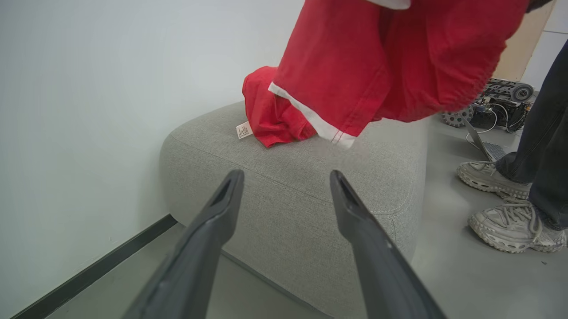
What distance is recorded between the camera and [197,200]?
451 millimetres

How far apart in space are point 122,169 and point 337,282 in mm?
520

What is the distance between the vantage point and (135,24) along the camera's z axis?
16.04 inches

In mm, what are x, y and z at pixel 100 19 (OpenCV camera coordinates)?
(-329, -266, 359)

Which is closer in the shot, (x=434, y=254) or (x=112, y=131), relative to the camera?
(x=112, y=131)

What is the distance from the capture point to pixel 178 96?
1.797ft

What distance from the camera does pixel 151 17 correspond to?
42.6cm

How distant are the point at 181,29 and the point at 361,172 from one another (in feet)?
1.682

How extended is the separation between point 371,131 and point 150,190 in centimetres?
57.9

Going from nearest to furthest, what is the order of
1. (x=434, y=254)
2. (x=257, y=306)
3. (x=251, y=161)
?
(x=251, y=161) < (x=257, y=306) < (x=434, y=254)

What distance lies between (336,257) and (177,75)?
53.7 cm

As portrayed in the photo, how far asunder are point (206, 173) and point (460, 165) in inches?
42.91

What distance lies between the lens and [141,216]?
1.891 ft

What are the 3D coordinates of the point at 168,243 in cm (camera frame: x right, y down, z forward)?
(-32.9, 21.0, 60.0)

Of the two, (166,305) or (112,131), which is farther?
(112,131)

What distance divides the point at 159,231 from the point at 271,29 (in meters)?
0.751

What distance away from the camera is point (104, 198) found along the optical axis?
477 millimetres

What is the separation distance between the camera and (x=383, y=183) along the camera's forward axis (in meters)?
0.343

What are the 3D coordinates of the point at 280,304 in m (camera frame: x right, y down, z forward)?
(-0.013, 0.321, 0.502)

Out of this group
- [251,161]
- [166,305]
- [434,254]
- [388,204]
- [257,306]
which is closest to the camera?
[166,305]

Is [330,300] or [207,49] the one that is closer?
[330,300]

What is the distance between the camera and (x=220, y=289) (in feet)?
1.688

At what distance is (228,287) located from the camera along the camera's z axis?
523mm
